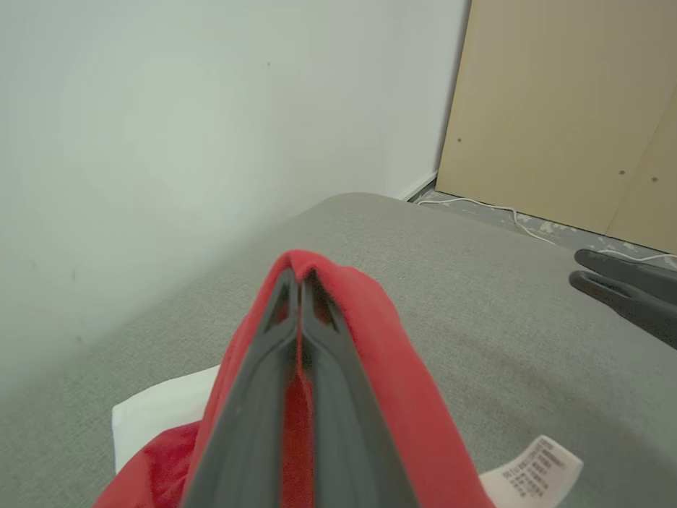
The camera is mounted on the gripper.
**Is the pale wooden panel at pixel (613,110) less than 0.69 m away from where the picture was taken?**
no

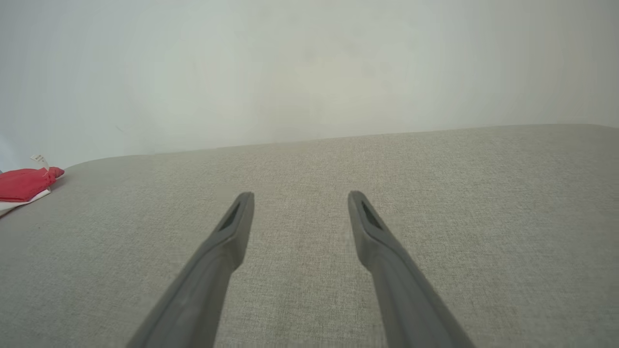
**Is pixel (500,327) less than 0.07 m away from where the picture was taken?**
no

